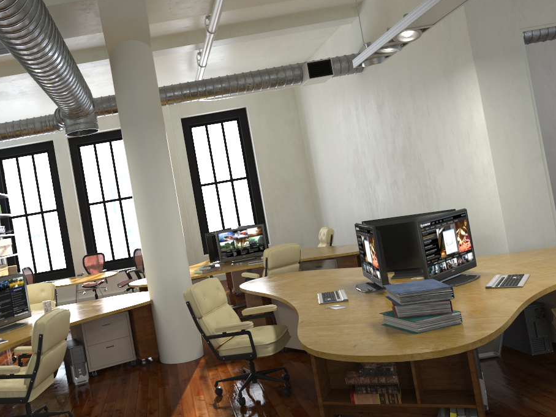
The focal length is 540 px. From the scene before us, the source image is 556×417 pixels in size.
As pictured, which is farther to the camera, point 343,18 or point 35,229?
point 35,229

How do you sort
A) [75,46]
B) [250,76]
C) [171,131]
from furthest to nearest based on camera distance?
[171,131]
[250,76]
[75,46]

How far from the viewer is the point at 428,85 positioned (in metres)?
7.50

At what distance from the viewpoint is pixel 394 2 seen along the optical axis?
7.97 m

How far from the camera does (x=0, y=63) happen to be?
7.68 metres

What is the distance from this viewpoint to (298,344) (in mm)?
5789

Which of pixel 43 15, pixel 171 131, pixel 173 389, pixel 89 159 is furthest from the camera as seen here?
pixel 89 159

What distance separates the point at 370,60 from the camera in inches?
232

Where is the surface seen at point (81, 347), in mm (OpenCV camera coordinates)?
(-2128, 1537, 5672)

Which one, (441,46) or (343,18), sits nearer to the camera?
(441,46)

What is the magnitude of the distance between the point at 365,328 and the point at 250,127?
9.88 meters

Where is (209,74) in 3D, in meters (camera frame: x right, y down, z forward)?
(-1.40, -2.77, 11.21)

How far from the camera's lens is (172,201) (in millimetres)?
6147

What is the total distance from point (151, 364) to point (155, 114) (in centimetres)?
289

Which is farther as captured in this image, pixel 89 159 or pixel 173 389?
pixel 89 159

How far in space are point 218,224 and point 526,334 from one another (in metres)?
16.1

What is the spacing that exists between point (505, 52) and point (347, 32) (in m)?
3.55

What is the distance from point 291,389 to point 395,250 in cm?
161

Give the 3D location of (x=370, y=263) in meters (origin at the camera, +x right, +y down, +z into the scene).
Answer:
(0.77, 0.47, 4.96)

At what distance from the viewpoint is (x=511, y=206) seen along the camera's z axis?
6.56m

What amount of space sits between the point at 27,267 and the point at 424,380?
895 cm

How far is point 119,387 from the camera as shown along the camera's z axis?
5.35m

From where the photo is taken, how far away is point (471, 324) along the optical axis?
3.41 m
